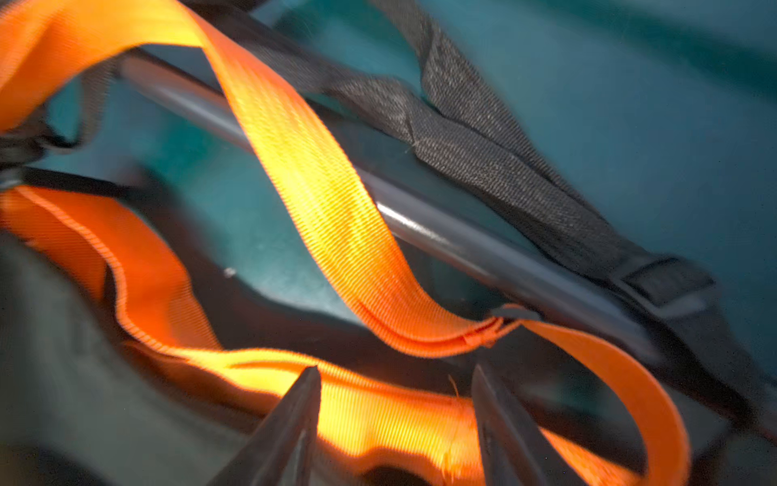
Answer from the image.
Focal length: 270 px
The axial distance from the jaws to the buckle @ [692, 296] is one centimetre.
The off-center distance of the buckle @ [692, 296] from the gripper centerline is ten centimetres to the right.
